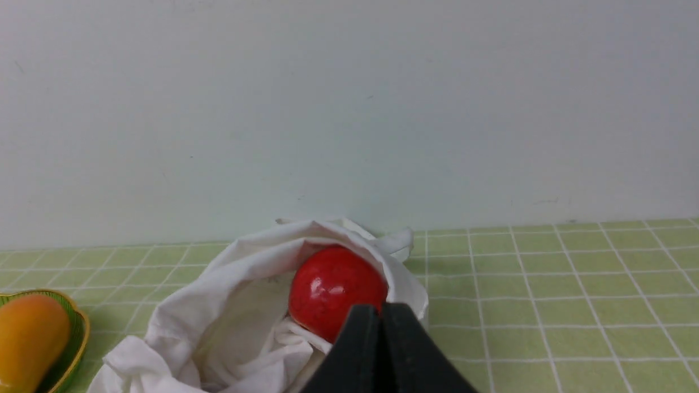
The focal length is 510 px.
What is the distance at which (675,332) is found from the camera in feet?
1.419

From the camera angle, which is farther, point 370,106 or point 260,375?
point 370,106

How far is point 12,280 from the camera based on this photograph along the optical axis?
63.8 cm

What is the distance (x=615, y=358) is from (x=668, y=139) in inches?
10.79

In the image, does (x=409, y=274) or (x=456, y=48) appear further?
(x=456, y=48)

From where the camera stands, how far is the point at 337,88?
0.572m

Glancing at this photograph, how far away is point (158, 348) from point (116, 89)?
356mm

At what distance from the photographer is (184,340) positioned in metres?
0.389

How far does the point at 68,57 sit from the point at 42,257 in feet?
0.899

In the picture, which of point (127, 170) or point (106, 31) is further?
point (127, 170)

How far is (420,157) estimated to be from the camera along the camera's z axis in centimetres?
60.2

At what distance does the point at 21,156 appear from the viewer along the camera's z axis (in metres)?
0.656

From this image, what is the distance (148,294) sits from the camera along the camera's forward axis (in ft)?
1.882

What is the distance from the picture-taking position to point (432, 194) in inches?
24.58

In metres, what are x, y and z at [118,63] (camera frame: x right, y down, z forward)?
(-0.260, -0.150, 0.584)

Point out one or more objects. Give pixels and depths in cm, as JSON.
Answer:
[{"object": "bag", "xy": [216, 324], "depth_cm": 42.2}, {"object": "apple", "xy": [329, 290], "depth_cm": 40.7}]

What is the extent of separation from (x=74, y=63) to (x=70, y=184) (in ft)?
0.538

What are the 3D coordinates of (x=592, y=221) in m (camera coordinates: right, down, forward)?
(0.293, 0.030, 0.619)
